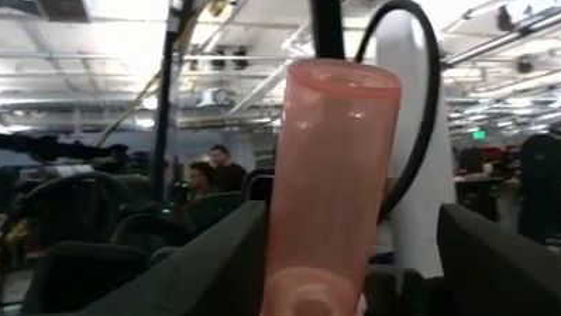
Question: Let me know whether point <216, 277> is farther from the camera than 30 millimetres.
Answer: yes

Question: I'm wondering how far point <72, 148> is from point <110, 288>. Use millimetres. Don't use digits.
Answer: eight hundred eighty-seven millimetres

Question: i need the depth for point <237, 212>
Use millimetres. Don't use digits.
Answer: one hundred one millimetres

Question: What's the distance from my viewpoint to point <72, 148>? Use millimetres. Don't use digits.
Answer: nine hundred ninety millimetres

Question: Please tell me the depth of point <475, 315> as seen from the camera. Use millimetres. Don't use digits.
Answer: eighty-four millimetres

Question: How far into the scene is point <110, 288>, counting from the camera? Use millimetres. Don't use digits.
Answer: one hundred eighty-seven millimetres

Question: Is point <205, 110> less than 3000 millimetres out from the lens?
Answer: no

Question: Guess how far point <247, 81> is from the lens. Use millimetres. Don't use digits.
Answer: four thousand eight hundred fifty-one millimetres

